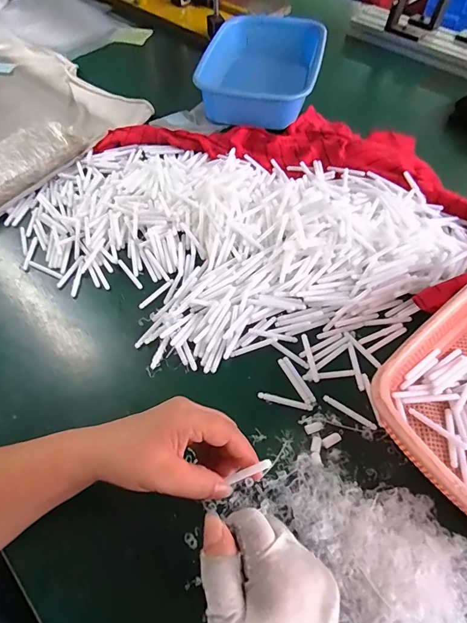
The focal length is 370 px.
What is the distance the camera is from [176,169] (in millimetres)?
582

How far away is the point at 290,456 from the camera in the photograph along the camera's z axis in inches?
15.11

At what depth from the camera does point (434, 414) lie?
0.406m

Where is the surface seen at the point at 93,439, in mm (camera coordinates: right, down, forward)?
(-113, 103, 292)

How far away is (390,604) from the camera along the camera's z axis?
0.299 metres

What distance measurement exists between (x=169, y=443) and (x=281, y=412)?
0.530 feet

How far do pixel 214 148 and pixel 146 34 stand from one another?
0.478 metres

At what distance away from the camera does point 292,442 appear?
1.285 ft

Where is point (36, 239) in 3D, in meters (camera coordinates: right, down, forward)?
(-0.289, -0.106, 0.527)

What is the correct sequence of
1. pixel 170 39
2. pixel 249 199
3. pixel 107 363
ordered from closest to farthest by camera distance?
1. pixel 107 363
2. pixel 249 199
3. pixel 170 39

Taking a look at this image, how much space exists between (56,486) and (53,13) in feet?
3.751

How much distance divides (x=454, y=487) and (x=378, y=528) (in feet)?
0.240

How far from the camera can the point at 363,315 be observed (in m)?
0.470

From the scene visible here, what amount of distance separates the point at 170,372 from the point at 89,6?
1.040m

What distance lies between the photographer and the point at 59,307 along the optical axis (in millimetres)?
472

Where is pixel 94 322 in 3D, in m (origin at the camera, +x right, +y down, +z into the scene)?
(-0.175, 0.014, 0.459)

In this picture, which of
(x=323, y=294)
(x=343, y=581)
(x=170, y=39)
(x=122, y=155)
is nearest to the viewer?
(x=343, y=581)

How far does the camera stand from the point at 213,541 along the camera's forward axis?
24.6cm

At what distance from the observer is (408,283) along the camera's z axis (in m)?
0.476

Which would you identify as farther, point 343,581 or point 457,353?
point 457,353

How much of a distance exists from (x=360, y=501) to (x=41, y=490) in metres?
0.280

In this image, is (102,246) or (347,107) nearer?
(102,246)
